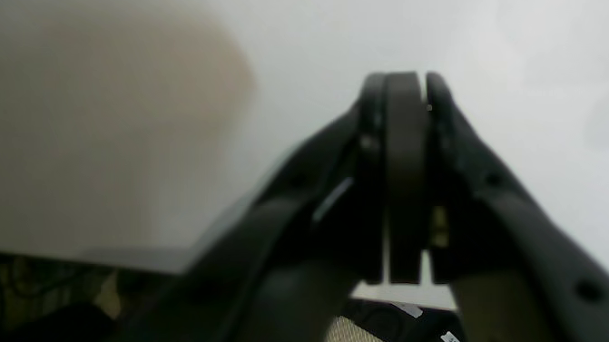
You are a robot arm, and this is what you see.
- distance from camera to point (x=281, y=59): 0.161 m
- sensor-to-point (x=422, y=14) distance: 0.152 m
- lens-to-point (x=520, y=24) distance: 0.147 m
